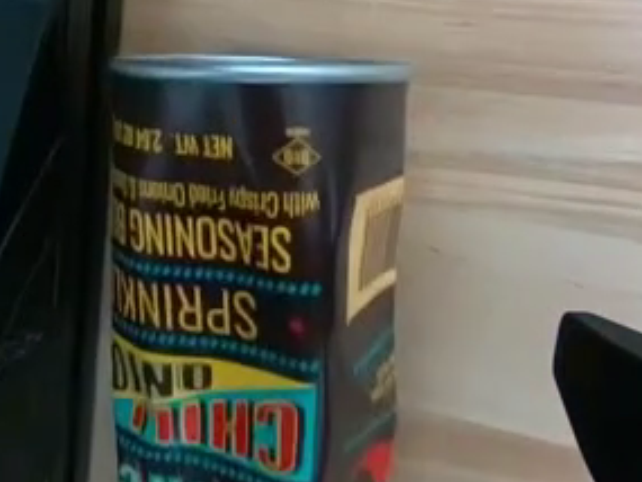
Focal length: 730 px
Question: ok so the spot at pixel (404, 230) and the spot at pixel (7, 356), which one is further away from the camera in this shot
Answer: the spot at pixel (404, 230)

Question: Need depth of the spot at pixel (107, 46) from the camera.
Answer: approx. 13.6 cm

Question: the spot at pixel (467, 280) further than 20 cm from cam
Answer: no

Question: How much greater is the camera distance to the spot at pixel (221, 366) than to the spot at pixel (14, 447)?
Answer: approx. 2.6 cm

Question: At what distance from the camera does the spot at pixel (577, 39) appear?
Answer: approx. 13.0 cm

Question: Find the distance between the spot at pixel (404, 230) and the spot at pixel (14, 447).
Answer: approx. 8.5 cm

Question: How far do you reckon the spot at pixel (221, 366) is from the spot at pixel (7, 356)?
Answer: approx. 3.4 cm

